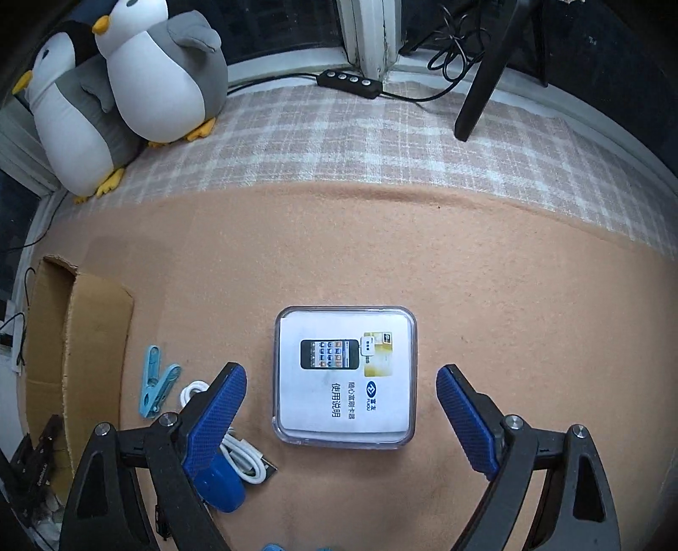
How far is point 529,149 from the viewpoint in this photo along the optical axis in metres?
0.166

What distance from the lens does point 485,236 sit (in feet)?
0.494

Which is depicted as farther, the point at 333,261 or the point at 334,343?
the point at 333,261

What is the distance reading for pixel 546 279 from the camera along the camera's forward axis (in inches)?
5.45

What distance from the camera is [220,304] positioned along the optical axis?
6.36 inches

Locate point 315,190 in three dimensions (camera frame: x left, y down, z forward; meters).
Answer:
(0.017, -0.072, 0.172)

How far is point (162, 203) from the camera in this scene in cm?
19.5

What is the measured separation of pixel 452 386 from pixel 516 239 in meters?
0.119

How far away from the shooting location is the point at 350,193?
168mm

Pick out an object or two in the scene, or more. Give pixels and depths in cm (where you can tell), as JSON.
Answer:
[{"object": "white cable", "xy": [237, 454]}, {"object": "box", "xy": [84, 339]}, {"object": "clear square case", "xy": [345, 375]}, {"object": "tripod leg", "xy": [483, 76]}, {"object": "light blue clothespin", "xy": [154, 382], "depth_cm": 14.7}]

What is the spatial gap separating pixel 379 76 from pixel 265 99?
0.122 m

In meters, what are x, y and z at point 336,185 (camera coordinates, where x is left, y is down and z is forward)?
(0.003, -0.076, 0.171)

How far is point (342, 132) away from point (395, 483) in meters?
0.255

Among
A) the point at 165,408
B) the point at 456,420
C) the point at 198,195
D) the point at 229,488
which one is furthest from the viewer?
the point at 198,195

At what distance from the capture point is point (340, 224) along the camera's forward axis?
164 mm

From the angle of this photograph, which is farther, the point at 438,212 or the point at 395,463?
the point at 438,212

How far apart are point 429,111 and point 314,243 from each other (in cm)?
16.6

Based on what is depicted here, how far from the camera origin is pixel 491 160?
16.7 cm
